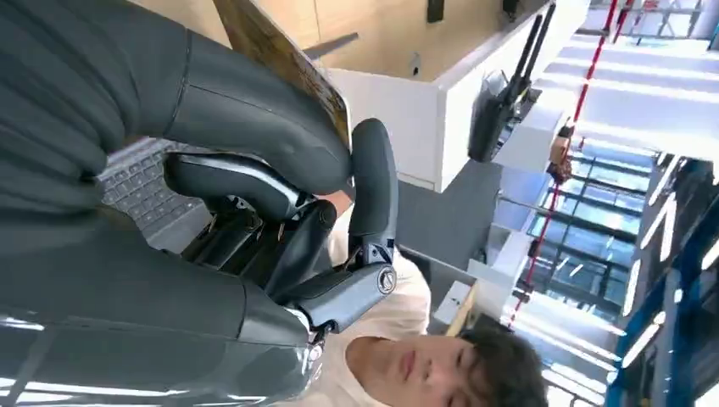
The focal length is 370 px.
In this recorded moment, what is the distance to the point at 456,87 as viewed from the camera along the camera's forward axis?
2.054 ft

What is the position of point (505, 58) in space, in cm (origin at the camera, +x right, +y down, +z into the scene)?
(30.7, -31.2, 77.1)

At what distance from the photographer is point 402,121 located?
68.7cm

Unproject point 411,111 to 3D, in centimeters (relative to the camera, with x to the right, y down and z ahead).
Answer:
(9.2, -17.1, 66.2)

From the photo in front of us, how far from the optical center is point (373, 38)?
2.812 feet

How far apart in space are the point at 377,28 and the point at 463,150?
1.175ft

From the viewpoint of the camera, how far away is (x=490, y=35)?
154.5 centimetres

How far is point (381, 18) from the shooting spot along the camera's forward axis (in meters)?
0.856

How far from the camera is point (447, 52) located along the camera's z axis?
1.233 metres

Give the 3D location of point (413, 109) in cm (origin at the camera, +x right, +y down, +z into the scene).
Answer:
(9.5, -17.3, 65.9)

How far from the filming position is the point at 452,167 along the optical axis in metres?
0.747

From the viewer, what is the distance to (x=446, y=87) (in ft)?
1.990

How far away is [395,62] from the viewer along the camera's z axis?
974mm
